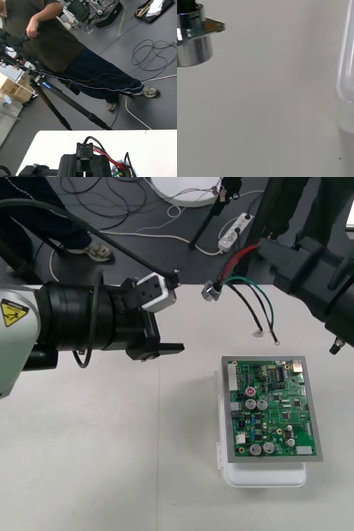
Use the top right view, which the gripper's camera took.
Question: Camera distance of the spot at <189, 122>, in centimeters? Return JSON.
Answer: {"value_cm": 37.9}

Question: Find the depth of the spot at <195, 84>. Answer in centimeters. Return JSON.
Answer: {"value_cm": 40.0}

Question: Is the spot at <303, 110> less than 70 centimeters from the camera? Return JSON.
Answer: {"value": true}

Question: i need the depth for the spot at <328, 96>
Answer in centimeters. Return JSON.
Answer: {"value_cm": 36.3}

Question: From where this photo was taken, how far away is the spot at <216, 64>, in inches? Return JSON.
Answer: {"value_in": 16.0}

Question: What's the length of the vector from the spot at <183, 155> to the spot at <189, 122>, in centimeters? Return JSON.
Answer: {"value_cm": 3.8}

